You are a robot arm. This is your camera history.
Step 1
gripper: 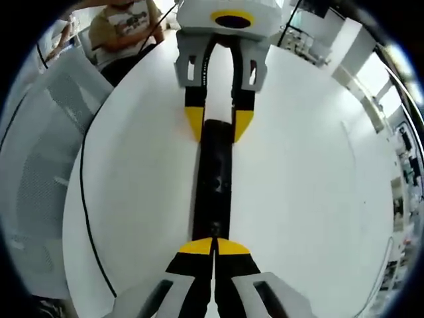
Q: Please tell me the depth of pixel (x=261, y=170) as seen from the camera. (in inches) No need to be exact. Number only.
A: 7
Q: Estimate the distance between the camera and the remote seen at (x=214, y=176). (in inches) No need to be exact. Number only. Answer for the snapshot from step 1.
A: 6
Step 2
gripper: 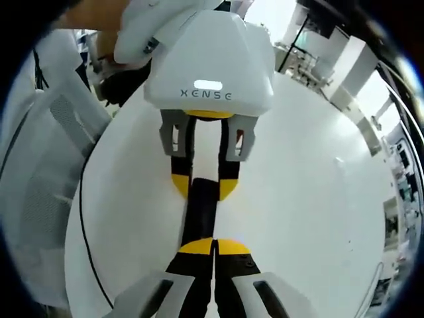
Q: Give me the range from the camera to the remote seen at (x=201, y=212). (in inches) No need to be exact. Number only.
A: 7
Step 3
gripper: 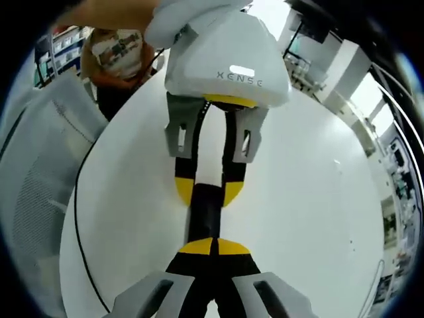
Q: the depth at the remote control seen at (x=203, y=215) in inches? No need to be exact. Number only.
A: 6
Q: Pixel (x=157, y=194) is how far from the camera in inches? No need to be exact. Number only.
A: 7
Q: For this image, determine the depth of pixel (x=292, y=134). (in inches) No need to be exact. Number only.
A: 12
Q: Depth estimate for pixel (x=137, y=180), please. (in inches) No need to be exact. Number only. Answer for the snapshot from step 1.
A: 6
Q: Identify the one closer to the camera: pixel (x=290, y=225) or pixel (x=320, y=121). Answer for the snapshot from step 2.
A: pixel (x=290, y=225)
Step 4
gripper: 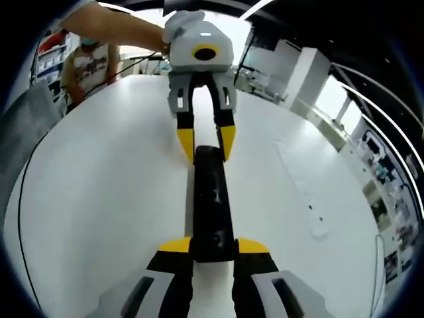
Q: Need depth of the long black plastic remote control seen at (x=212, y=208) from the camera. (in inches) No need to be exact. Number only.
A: 5
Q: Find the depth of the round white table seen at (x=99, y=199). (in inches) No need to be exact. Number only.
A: 5
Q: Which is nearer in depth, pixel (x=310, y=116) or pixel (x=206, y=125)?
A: pixel (x=206, y=125)
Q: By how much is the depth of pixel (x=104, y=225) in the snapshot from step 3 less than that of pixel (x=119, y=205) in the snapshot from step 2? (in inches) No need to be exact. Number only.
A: 1
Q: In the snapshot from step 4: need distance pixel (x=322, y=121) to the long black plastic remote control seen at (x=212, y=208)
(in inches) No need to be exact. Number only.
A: 125
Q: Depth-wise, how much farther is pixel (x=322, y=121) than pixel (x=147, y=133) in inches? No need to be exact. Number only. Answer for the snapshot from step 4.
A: 74
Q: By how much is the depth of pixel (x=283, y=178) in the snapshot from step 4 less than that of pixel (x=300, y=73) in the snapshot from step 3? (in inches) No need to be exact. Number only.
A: 60
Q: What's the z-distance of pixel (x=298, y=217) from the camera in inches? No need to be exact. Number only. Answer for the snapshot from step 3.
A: 8
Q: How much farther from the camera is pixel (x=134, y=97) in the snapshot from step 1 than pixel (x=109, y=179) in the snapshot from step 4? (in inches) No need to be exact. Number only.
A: 2
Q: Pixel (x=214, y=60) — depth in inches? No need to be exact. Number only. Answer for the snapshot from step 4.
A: 5
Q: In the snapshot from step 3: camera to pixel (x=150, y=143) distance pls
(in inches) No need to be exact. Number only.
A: 9
